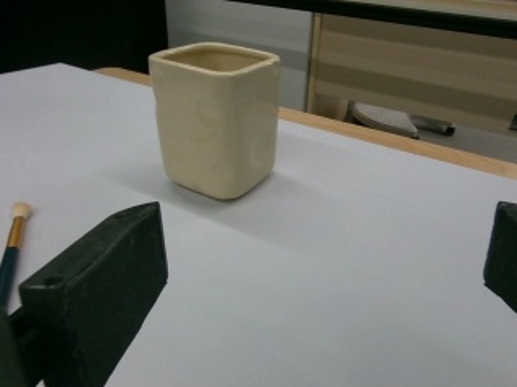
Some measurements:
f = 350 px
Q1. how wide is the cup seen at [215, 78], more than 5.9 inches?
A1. Nope.

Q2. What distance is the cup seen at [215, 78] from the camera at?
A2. 23 centimeters.

